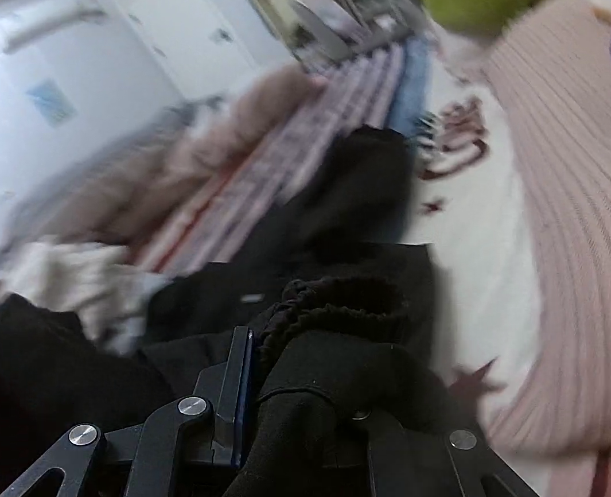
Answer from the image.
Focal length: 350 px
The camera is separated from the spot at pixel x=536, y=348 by 0.22 m.
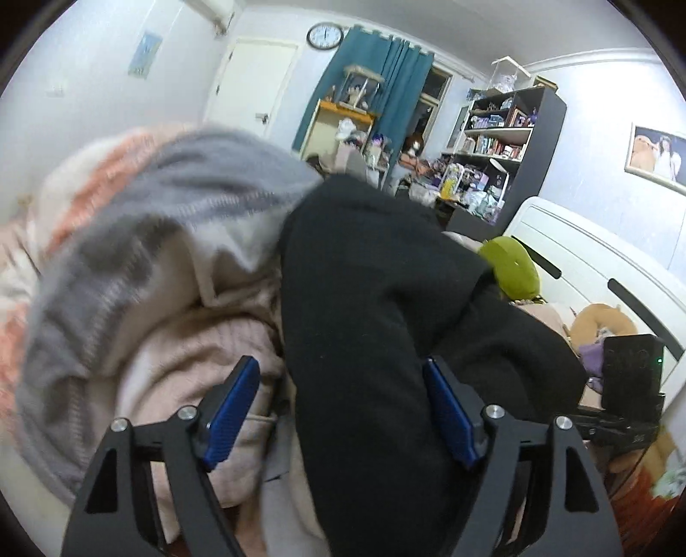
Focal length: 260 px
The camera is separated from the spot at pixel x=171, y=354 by 0.17 m.
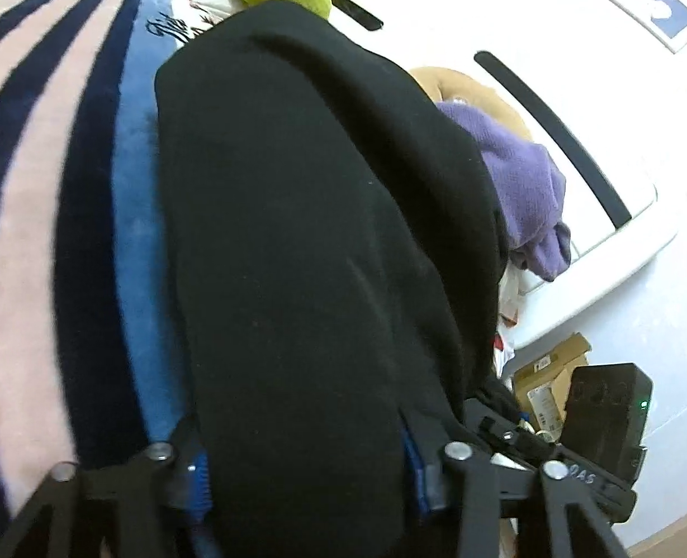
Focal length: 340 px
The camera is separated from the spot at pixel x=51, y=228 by 0.10 m.
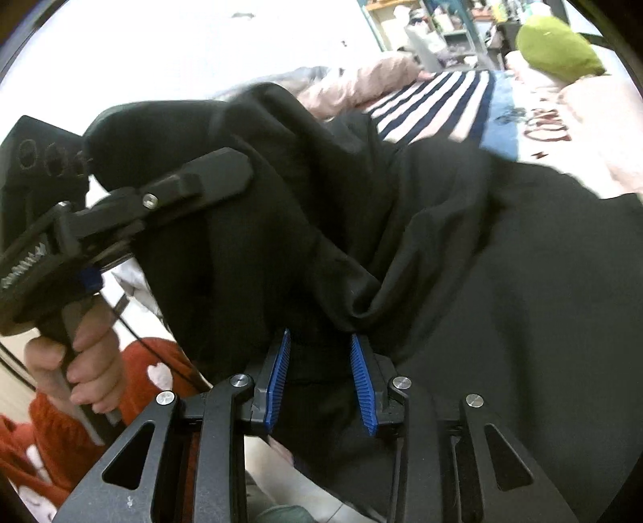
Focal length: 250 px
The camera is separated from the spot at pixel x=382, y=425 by 0.07 m.
